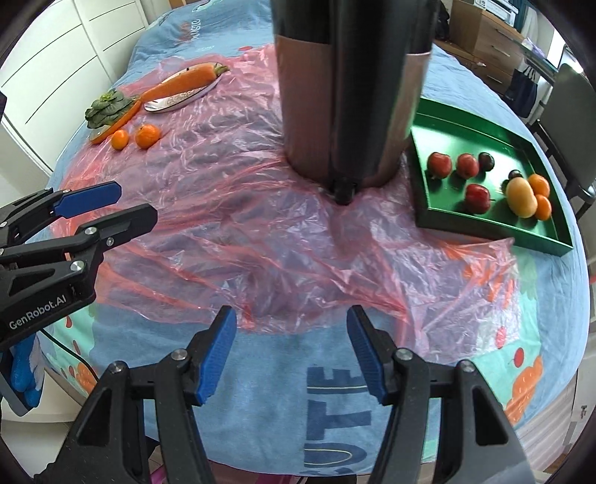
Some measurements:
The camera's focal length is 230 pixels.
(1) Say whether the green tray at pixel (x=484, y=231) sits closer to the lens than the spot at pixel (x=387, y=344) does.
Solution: no
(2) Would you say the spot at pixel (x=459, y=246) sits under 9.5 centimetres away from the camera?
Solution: no
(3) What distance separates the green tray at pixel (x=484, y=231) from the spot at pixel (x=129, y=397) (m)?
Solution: 0.299
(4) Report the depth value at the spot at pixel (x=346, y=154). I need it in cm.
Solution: 11.9
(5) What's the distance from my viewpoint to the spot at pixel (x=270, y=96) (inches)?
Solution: 11.1
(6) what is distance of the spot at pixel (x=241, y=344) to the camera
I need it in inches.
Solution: 7.1
